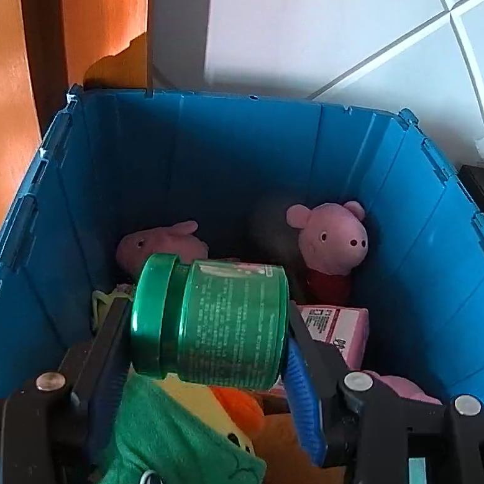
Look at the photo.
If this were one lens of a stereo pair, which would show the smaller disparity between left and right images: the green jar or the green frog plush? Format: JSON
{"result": "the green frog plush"}

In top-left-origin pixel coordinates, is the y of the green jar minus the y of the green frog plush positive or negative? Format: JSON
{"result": "negative"}

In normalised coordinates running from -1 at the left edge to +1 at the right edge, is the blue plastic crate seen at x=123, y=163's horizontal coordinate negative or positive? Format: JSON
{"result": "negative"}

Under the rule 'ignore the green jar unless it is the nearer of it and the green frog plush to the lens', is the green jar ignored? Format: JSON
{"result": "no"}

